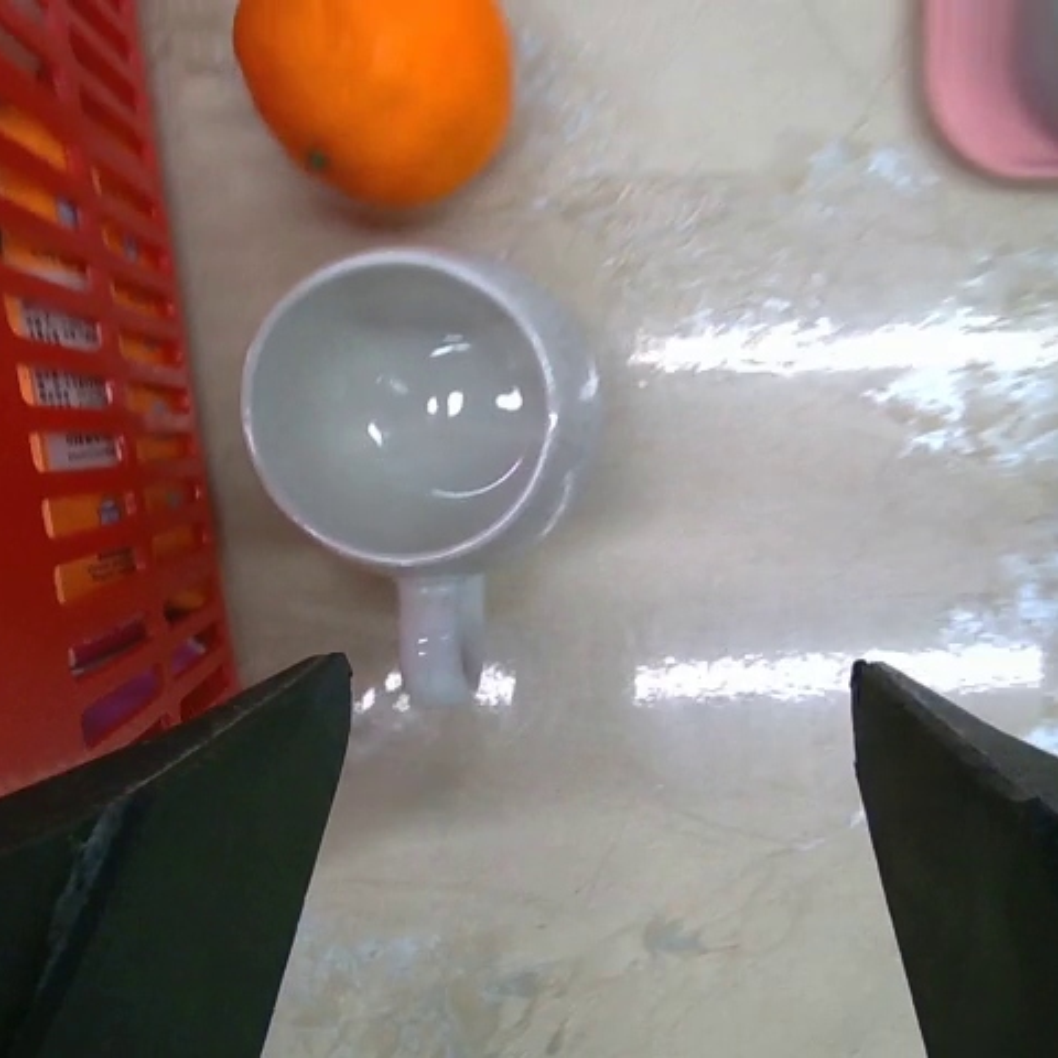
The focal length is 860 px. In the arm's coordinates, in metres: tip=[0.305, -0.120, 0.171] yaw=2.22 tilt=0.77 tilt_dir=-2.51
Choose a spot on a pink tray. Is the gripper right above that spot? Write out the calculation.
Pink tray: at (999, 104)
Spot straight below the gripper: (607, 572)
Error right in the image ≈ 0.132 m
Error up in the image ≈ 0.160 m
Image right, in the arm's axes = (cos(yaw), sin(yaw)) = (cos(2.22), sin(2.22)) = (-0.605, 0.797)
Image up, in the arm's axes = (-sin(yaw), cos(yaw)) = (-0.797, -0.605)
Move = error right * image right + error up * image up = 0.132 * (-0.605, 0.797) + 0.160 * (-0.797, -0.605) = (-0.207, 0.008) m
New position = tip + move = (0.305, -0.120) + (-0.207, 0.008) = (0.098, -0.112) m
Distance to move = sqrt((-0.207)^2 + 0.008^2) = 0.207 m
Lined up (within 0.02 m)? 0.207 >= 0.02, so no
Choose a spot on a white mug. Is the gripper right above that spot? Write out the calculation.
White mug: at (422, 395)
Spot straight below the gripper: (607, 572)
Error right in the image ≈ -0.063 m
Error up in the image ≈ 0.061 m
Image right, in the arm's axes = (cos(yaw), sin(yaw)) = (cos(2.22), sin(2.22)) = (-0.605, 0.797)
Image up, in the arm's axes = (-sin(yaw), cos(yaw)) = (-0.797, -0.605)
Move = error right * image right + error up * image up = -0.063 * (-0.605, 0.797) + 0.061 * (-0.797, -0.605) = (-0.011, -0.087) m
New position = tip + move = (0.305, -0.120) + (-0.011, -0.087) = (0.294, -0.207) m
Distance to move = sqrt((-0.011)^2 + (-0.087)^2) = 0.088 m
Lined up (within 0.02 m)? 0.088 >= 0.02, so no
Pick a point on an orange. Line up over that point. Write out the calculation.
Orange: at (382, 93)
Spot straight below the gripper: (607, 572)
Error right in the image ≈ -0.057 m
Error up in the image ≈ 0.133 m
Image right, in the arm's axes = (cos(yaw), sin(yaw)) = (cos(2.22), sin(2.22)) = (-0.605, 0.797)
Image up, in the arm's axes = (-sin(yaw), cos(yaw)) = (-0.797, -0.605)
Move = error right * image right + error up * image up = -0.057 * (-0.605, 0.797) + 0.133 * (-0.797, -0.605) = (-0.072, -0.126) m
New position = tip + move = (0.305, -0.120) + (-0.072, -0.126) = (0.233, -0.246) m
Distance to move = sqrt((-0.072)^2 + (-0.126)^2) = 0.145 m
Lined up before moving (within 0.02 m)? 0.145 >= 0.02, so no
